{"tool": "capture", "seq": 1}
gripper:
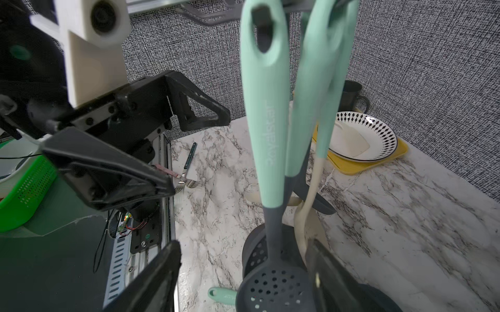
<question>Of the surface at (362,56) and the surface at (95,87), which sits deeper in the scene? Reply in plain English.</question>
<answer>The more distant is the surface at (362,56).</answer>
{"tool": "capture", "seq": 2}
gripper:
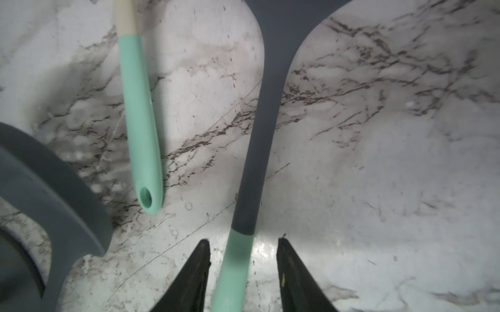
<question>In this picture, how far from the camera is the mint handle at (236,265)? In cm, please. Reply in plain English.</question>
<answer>Depth: 11.7 cm.</answer>
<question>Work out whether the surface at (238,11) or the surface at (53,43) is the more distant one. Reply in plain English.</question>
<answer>The surface at (53,43) is the farther one.</answer>
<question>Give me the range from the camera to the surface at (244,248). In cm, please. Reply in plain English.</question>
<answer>The surface at (244,248) sits about 11.5 cm away.</answer>
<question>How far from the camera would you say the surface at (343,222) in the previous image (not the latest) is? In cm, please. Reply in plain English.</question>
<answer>40.5 cm, roughly.</answer>
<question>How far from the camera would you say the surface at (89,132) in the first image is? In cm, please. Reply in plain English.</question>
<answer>Estimated at 14.7 cm.</answer>
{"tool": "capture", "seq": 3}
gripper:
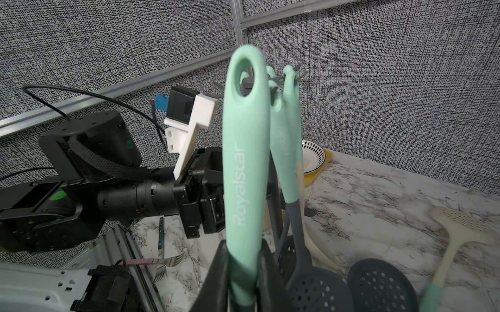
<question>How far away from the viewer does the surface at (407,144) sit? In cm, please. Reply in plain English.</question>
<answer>Depth: 55.4 cm.</answer>
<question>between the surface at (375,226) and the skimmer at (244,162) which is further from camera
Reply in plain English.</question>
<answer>My answer is the surface at (375,226).</answer>
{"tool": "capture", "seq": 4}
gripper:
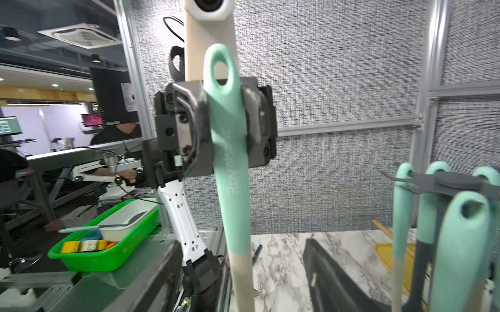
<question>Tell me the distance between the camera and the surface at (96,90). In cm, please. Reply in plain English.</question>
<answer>The depth is 67.1 cm.</answer>
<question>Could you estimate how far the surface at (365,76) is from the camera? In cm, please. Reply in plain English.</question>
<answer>Depth: 64.1 cm.</answer>
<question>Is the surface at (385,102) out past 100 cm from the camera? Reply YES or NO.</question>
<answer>NO.</answer>
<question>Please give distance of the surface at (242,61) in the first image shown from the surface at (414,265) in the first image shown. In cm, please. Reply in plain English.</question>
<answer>Around 48.6 cm, point to point.</answer>
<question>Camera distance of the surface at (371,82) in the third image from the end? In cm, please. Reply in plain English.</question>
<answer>Its depth is about 10.1 cm.</answer>
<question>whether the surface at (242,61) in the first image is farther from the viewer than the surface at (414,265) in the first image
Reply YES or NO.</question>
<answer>NO.</answer>
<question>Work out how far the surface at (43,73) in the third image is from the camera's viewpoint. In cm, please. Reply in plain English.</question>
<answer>43.5 cm, roughly.</answer>
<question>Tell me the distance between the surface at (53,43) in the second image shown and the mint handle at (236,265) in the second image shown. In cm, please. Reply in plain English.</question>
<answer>They're about 21.0 cm apart.</answer>
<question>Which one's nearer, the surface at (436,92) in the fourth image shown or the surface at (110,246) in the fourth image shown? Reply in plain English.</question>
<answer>The surface at (436,92) in the fourth image shown, it seems.</answer>
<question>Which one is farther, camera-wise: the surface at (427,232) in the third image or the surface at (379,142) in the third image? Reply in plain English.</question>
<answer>The surface at (379,142) in the third image, I'd say.</answer>
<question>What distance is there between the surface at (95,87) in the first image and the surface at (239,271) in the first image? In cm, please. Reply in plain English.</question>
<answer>Just about 38.0 cm.</answer>
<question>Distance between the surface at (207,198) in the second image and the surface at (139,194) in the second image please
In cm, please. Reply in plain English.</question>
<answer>Around 4.7 cm.</answer>
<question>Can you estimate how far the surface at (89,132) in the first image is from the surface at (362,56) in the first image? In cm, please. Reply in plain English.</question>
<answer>approx 79.1 cm</answer>
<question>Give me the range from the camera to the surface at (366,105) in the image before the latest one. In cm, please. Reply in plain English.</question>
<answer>The camera is 58.8 cm from the surface at (366,105) in the image before the latest one.</answer>
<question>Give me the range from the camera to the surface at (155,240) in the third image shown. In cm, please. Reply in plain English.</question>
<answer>About 54.8 cm.</answer>
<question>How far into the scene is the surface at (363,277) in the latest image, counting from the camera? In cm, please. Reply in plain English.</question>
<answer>It's about 51.8 cm away.</answer>
